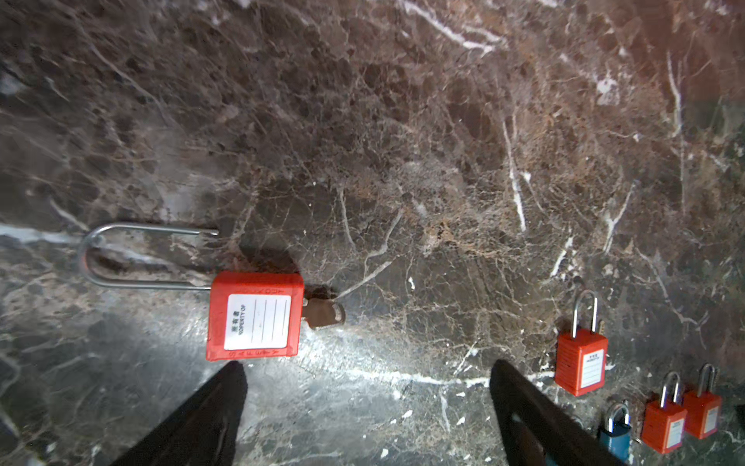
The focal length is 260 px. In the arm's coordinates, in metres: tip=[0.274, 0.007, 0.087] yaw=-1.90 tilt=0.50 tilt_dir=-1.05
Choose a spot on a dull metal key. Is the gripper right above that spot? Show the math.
Dull metal key: at (324, 315)
Going straight down, the gripper lands at: (322, 303)
Error right in the picture ≈ 0.000 m
Error up in the picture ≈ -0.007 m
Picture right, in the arm's axes = (cos(yaw), sin(yaw)) = (cos(-1.90), sin(-1.90)) = (-0.323, -0.946)
Picture up, in the arm's axes = (-sin(yaw), cos(yaw)) = (0.946, -0.323)
Move = error right × picture right + error up × picture up = 0.000 × (-0.323, -0.946) + (-0.007) × (0.946, -0.323) = (-0.007, 0.002) m
New position = tip + move = (0.274, 0.007) + (-0.007, 0.002) = (0.267, 0.009) m
Distance to move = √((-0.007)² + 0.002²) = 0.007 m
Lined up (within 0.02 m)? 0.007 < 0.02, so yes
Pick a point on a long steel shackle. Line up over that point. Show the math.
Long steel shackle: at (148, 285)
Going straight down, the gripper lands at: (322, 303)
Error right in the picture ≈ -0.089 m
Error up in the picture ≈ 0.017 m
Picture right, in the arm's axes = (cos(yaw), sin(yaw)) = (cos(-1.90), sin(-1.90)) = (-0.323, -0.946)
Picture up, in the arm's axes = (-sin(yaw), cos(yaw)) = (0.946, -0.323)
Move = error right × picture right + error up × picture up = -0.089 × (-0.323, -0.946) + 0.017 × (0.946, -0.323) = (0.045, 0.079) m
New position = tip + move = (0.274, 0.007) + (0.045, 0.079) = (0.319, 0.086) m
Distance to move = √(0.045² + 0.079²) = 0.091 m
Lined up before the move (within 0.02 m)? 0.091 ≥ 0.02, so no
